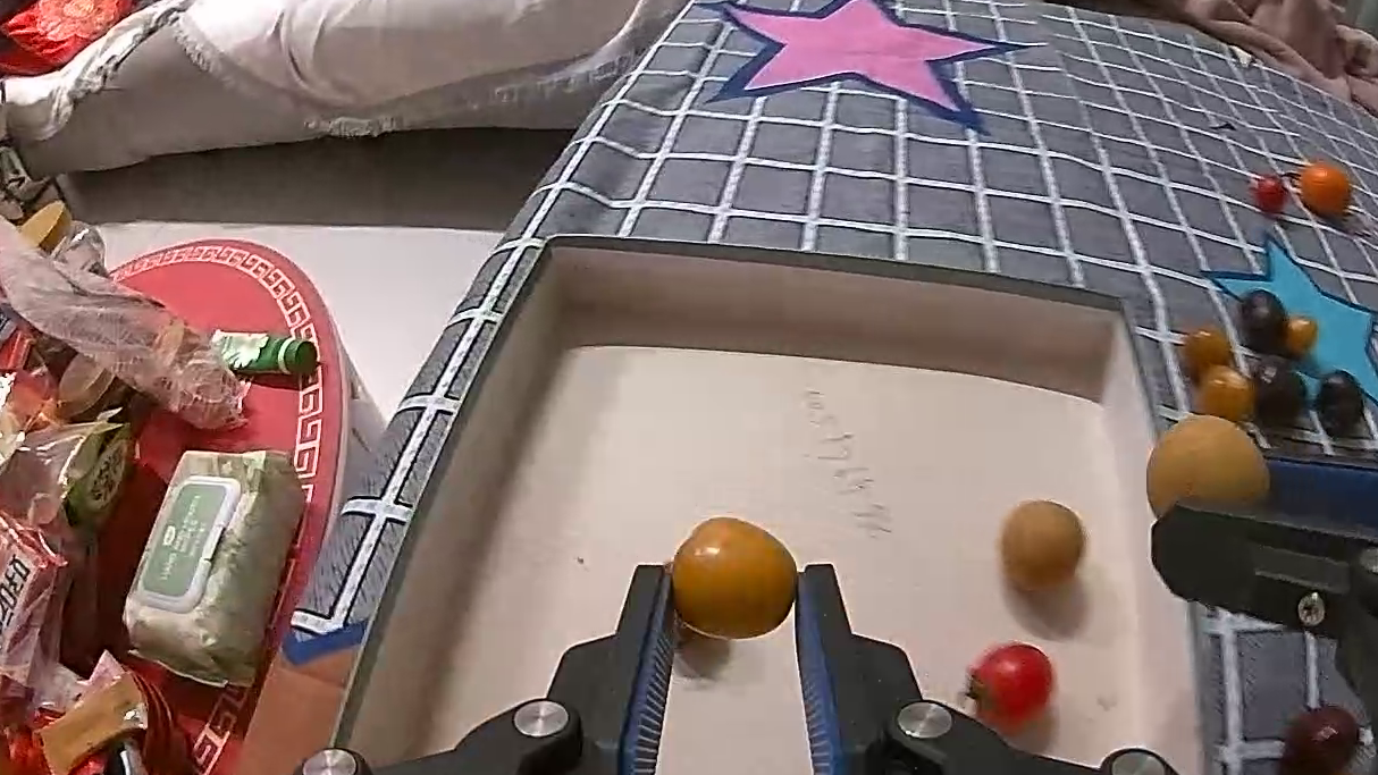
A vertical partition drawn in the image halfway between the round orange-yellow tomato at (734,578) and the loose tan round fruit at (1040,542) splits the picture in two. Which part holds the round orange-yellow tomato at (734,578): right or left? left
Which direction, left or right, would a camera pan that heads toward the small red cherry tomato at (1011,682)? right
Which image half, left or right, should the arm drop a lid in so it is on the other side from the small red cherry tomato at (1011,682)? left
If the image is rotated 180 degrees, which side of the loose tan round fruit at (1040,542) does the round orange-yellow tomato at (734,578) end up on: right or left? right
